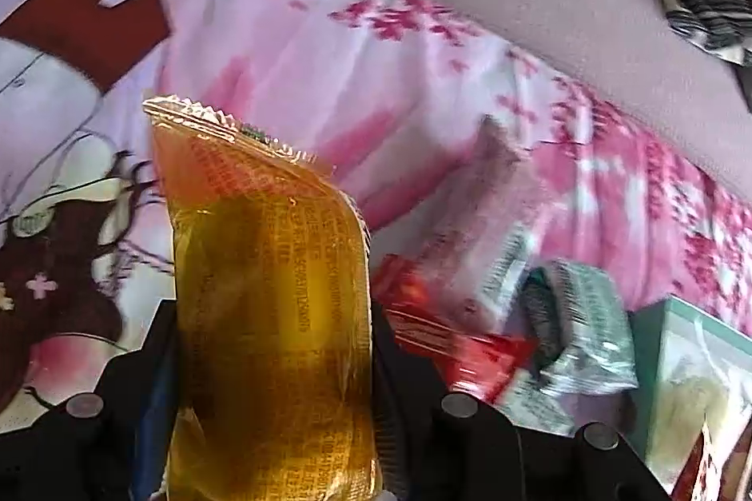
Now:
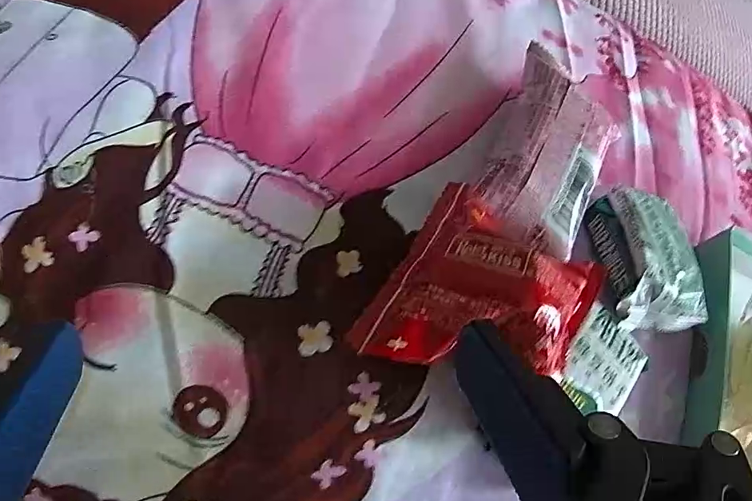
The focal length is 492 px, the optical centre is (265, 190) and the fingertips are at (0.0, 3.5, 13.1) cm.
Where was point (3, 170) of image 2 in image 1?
out of view
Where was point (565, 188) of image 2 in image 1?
[499, 265]
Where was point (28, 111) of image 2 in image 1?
out of view
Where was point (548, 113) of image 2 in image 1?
[490, 190]
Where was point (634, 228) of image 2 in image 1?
[567, 301]
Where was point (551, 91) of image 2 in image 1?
[496, 167]
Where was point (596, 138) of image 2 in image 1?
[535, 215]
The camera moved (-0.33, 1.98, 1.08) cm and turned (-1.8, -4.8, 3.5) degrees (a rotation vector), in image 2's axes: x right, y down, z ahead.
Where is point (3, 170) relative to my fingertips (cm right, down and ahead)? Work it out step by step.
In image 1: out of view, so can't triangulate
Depth ~ 17.6 cm
Right of the camera ~ -10.4 cm
Down from the camera ~ -0.8 cm
From the fingertips = (right, down, depth) - fingertips = (-10.4, -0.8, 17.6) - (0.0, 3.5, 13.1) = (-10.4, -4.3, 4.5) cm
Is that point where the fingertips would close? no
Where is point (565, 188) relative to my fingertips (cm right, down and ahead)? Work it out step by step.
In image 1: (499, 265)
Lens distortion: too large to triangulate
Depth ~ 16.7 cm
Right of the camera ~ 11.7 cm
Down from the camera ~ 0.0 cm
From the fingertips = (right, down, depth) - fingertips = (11.7, 0.0, 16.7) - (0.0, 3.5, 13.1) = (11.7, -3.5, 3.6) cm
Is that point where the fingertips would close? no
